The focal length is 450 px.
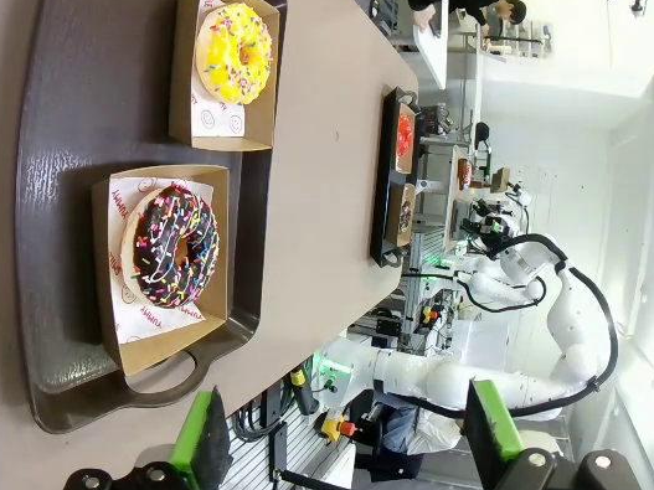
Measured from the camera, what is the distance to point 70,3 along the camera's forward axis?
23.6 cm

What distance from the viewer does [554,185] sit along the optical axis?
4.430 metres

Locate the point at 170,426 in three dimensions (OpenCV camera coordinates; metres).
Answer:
(-0.154, 0.177, 0.398)

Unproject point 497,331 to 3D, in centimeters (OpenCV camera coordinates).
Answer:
(107.0, 54.7, 266.2)

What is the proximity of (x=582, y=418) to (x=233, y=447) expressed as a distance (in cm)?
449.3

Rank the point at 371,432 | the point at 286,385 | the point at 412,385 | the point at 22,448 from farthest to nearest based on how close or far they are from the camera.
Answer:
the point at 371,432 > the point at 412,385 > the point at 286,385 > the point at 22,448

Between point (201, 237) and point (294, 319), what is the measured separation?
0.312 m

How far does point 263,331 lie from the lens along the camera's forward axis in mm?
555

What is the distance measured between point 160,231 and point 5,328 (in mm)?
129

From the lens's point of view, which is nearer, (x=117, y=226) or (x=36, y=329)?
(x=36, y=329)

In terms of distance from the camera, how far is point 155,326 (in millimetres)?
349

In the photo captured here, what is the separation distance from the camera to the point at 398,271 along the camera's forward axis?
47.29 inches

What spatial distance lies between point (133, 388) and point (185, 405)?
95 mm

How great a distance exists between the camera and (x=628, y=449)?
2.765 m

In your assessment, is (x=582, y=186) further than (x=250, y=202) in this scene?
Yes

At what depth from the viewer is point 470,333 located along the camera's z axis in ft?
9.045

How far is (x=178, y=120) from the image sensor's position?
0.333 metres

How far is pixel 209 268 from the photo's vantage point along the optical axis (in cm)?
36.6

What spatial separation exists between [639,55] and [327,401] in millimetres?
4507

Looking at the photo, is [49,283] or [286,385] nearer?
[49,283]

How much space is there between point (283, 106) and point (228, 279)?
22.3 cm

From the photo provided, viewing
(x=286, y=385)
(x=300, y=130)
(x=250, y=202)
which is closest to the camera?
(x=250, y=202)

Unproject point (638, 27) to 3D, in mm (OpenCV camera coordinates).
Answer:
(3101, -2194, 3349)
